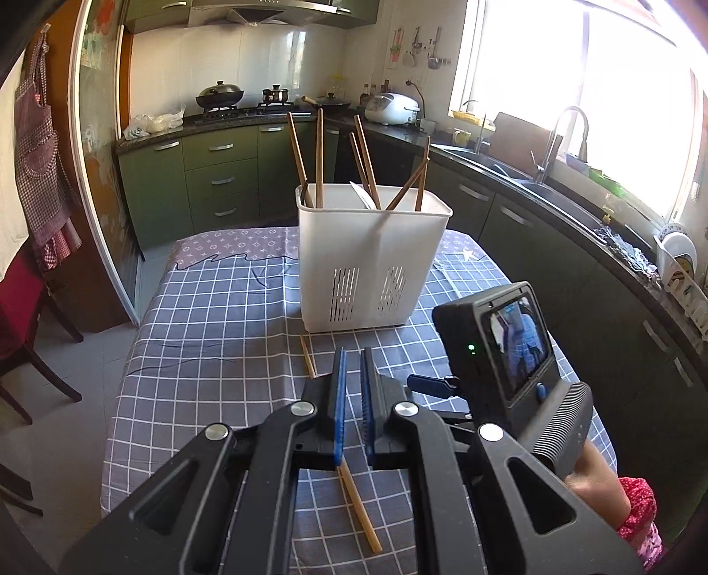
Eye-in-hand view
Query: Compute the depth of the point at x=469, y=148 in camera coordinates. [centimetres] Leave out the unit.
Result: 121.2
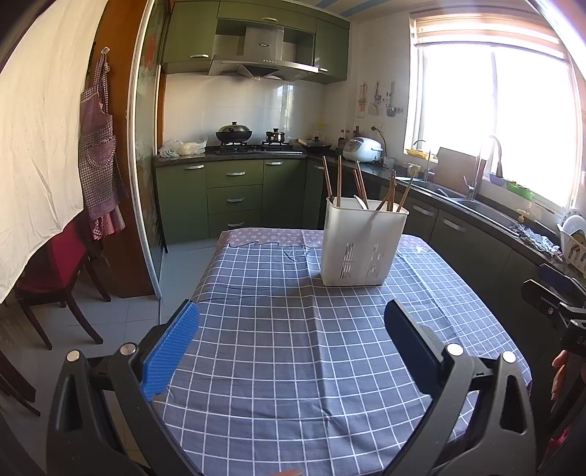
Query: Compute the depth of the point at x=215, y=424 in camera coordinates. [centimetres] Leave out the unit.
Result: 17.4
